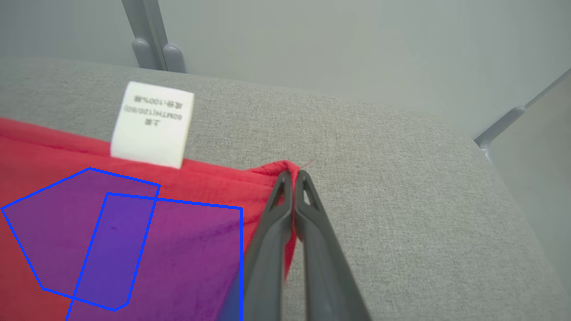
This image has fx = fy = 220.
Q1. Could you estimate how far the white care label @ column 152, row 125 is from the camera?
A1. roughly 99 mm

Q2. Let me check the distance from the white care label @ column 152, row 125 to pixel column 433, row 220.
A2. roughly 213 mm

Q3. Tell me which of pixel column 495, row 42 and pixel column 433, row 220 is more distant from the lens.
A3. pixel column 495, row 42

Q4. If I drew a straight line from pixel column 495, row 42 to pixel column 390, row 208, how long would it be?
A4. roughly 545 mm

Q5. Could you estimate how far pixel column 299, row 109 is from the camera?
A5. roughly 238 mm

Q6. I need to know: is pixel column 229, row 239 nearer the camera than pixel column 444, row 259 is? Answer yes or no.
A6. yes

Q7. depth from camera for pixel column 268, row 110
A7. roughly 228 mm

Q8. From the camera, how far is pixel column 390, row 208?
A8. roughly 179 mm

